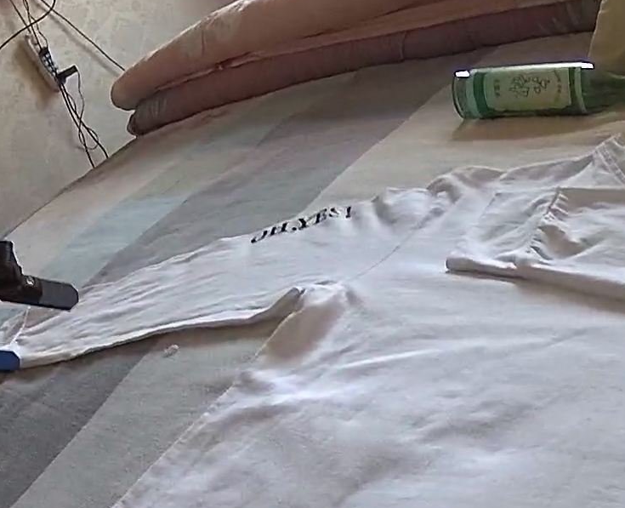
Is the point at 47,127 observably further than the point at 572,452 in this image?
Yes

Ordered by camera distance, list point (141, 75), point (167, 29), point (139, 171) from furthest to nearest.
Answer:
1. point (167, 29)
2. point (141, 75)
3. point (139, 171)

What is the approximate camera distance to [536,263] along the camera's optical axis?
34.1 centimetres

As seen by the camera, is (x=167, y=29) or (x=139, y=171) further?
(x=167, y=29)

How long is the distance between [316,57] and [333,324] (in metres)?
0.806

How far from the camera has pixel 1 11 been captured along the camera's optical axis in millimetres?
1772

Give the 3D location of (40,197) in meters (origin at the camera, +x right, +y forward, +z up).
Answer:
(-0.845, 1.869, 0.207)

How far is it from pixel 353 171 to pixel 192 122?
2.400 feet

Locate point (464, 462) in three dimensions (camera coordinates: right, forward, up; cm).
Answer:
(6.2, 24.1, -8.2)

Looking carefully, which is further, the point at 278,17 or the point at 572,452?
the point at 278,17

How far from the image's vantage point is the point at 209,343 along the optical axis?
0.414 metres

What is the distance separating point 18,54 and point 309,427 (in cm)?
194.0

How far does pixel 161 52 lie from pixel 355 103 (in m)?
0.647

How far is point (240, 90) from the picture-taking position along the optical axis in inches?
48.44

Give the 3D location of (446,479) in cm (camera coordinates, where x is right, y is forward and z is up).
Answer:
(5.4, 23.7, -8.8)

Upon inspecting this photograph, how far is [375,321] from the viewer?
36.2cm

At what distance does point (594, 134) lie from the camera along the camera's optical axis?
1.585 feet

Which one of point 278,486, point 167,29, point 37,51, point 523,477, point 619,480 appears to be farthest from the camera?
point 167,29

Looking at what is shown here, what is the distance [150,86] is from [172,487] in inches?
48.14

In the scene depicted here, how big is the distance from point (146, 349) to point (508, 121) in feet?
1.266

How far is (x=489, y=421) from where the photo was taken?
0.841ft

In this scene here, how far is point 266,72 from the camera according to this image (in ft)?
3.828

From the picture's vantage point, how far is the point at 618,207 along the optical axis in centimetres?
36.9
